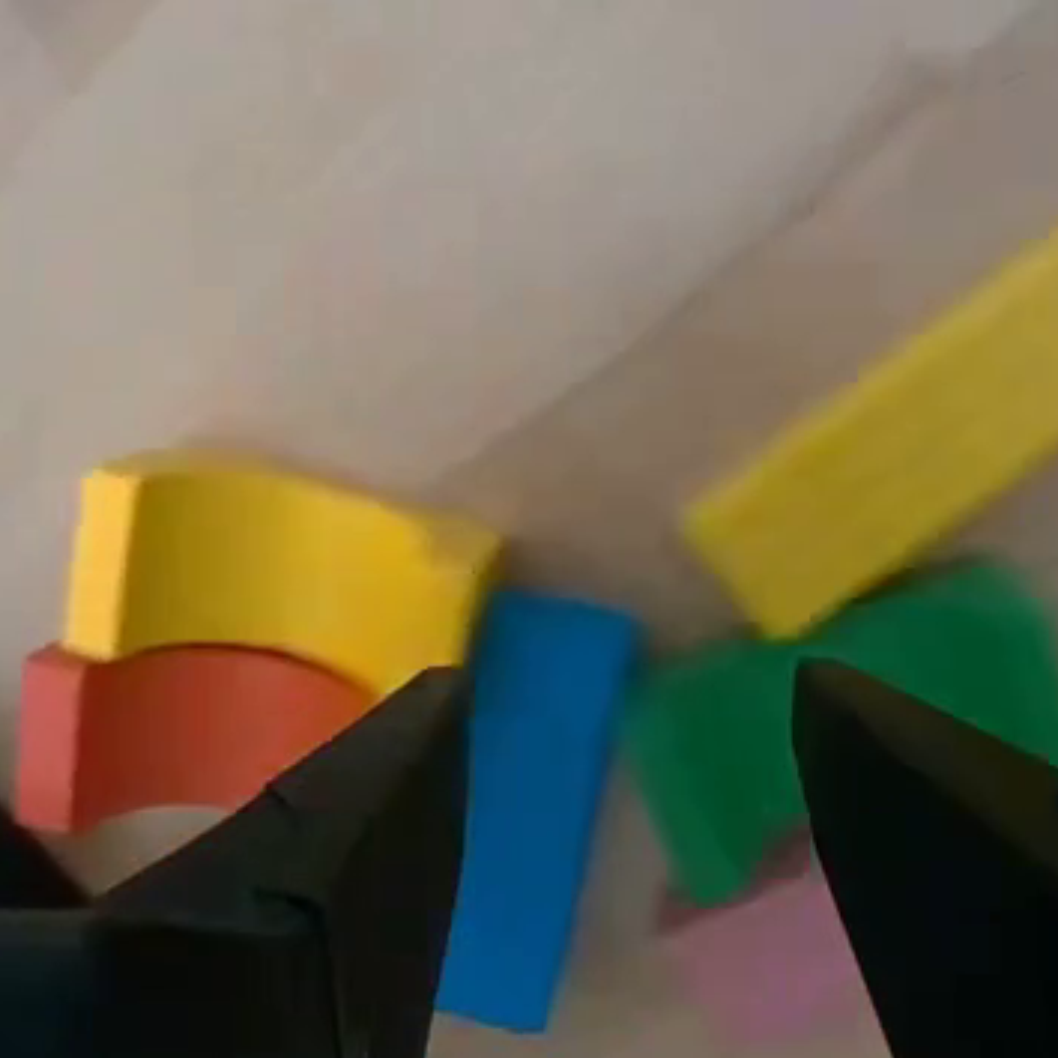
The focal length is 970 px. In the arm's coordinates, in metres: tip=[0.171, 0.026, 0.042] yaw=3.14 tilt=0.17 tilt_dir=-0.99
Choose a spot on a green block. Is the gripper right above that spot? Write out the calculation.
Green block: pixel (948, 653)
Spot straight below the gripper: (622, 610)
Error right in the image ~ 0.048 m
Error up in the image ~ -0.003 m
Image right, in the arm's axes = (cos(yaw), sin(yaw)) = (cos(3.14), sin(3.14)) = (-1.000, 0.002)
Image up, in the arm's axes = (-sin(yaw), cos(yaw)) = (-0.002, -1.000)
Move = error right * image right + error up * image up = 0.048 * (-1.000, 0.002) + (-0.003) * (-0.002, -1.000) = (-0.048, 0.003) m
New position = tip + move = (0.171, 0.026) + (-0.048, 0.003) = (0.123, 0.029) m
Distance to move = sqrt((-0.048)**2 + 0.003**2) = 0.048 m
Lined up (within 0.02 m)? 0.048 >= 0.02, so no
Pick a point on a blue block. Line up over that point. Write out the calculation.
Blue block: pixel (539, 793)
Spot straight below the gripper: (622, 610)
Error right in the image ~ -0.013 m
Error up in the image ~ -0.030 m
Image right, in the arm's axes = (cos(yaw), sin(yaw)) = (cos(3.14), sin(3.14)) = (-1.000, 0.002)
Image up, in the arm's axes = (-sin(yaw), cos(yaw)) = (-0.002, -1.000)
Move = error right * image right + error up * image up = -0.013 * (-1.000, 0.002) + (-0.030) * (-0.002, -1.000) = (0.013, 0.030) m
New position = tip + move = (0.171, 0.026) + (0.013, 0.030) = (0.184, 0.056) m
Distance to move = sqrt(0.013**2 + 0.030**2) = 0.033 m
Lined up already (within 0.02 m)? 0.033 >= 0.02, so no
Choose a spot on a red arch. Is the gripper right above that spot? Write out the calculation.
Red arch: pixel (180, 733)
Spot straight below the gripper: (622, 610)
Error right in the image ~ -0.072 m
Error up in the image ~ -0.021 m
Image right, in the arm's axes = (cos(yaw), sin(yaw)) = (cos(3.14), sin(3.14)) = (-1.000, 0.002)
Image up, in the arm's axes = (-sin(yaw), cos(yaw)) = (-0.002, -1.000)
Move = error right * image right + error up * image up = -0.072 * (-1.000, 0.002) + (-0.021) * (-0.002, -1.000) = (0.072, 0.021) m
New position = tip + move = (0.171, 0.026) + (0.072, 0.021) = (0.243, 0.047) m
Distance to move = sqrt(0.072**2 + 0.021**2) = 0.075 m
Lined up (within 0.02 m)? 0.075 >= 0.02, so no
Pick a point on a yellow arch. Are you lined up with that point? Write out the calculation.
Yellow arch: pixel (270, 569)
Spot straight below the gripper: (622, 610)
Error right in the image ~ -0.055 m
Error up in the image ~ 0.007 m
Image right, in the arm's axes = (cos(yaw), sin(yaw)) = (cos(3.14), sin(3.14)) = (-1.000, 0.002)
Image up, in the arm's axes = (-sin(yaw), cos(yaw)) = (-0.002, -1.000)
Move = error right * image right + error up * image up = -0.055 * (-1.000, 0.002) + 0.007 * (-0.002, -1.000) = (0.055, -0.007) m
New position = tip + move = (0.171, 0.026) + (0.055, -0.007) = (0.226, 0.019) m
Distance to move = sqrt(0.055**2 + (-0.007)**2) = 0.055 m
Lined up (within 0.02 m)? 0.055 >= 0.02, so no
